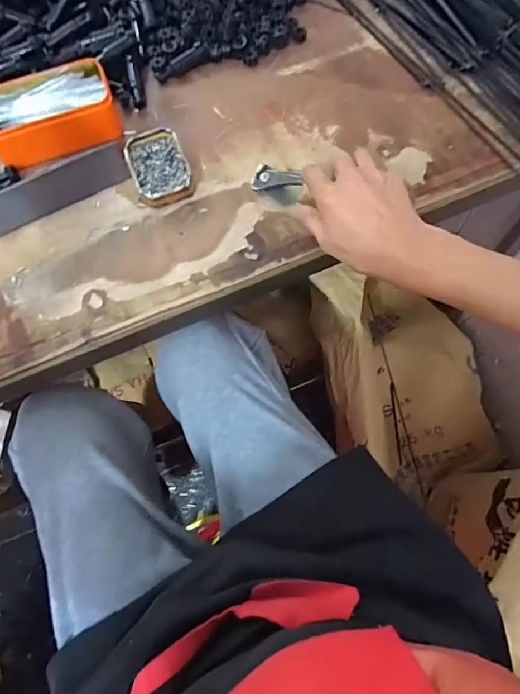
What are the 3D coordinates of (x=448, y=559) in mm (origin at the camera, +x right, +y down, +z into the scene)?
(194, 217, 452)

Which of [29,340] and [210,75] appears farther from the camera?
[210,75]

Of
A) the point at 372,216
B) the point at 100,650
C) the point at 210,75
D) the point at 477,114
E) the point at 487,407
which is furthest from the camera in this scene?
the point at 487,407

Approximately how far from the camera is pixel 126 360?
1147 mm

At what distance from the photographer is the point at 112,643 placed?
1.392 feet

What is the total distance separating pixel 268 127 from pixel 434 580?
52.2 cm

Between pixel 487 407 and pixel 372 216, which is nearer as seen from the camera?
pixel 372 216

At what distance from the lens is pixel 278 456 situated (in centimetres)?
47.9

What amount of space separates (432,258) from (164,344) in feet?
1.034

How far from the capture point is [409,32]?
533 millimetres

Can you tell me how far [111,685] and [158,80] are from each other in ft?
2.120

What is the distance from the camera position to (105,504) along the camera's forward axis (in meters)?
0.464

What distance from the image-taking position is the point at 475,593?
439mm

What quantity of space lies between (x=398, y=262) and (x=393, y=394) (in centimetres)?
67.1

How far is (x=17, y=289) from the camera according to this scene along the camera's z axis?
456mm

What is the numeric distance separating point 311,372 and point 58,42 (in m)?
0.736

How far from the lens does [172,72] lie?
0.535 m

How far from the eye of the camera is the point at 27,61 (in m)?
0.525

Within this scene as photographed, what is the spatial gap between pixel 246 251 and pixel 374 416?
50.6 centimetres

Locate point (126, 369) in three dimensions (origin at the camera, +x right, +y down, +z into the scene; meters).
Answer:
(-0.348, 0.059, 1.150)

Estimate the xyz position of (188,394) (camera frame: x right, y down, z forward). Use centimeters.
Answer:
(-8.1, 5.4, 49.8)

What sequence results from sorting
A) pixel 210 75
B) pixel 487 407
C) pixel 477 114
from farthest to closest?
pixel 487 407 > pixel 210 75 > pixel 477 114

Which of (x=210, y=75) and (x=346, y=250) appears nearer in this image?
(x=346, y=250)
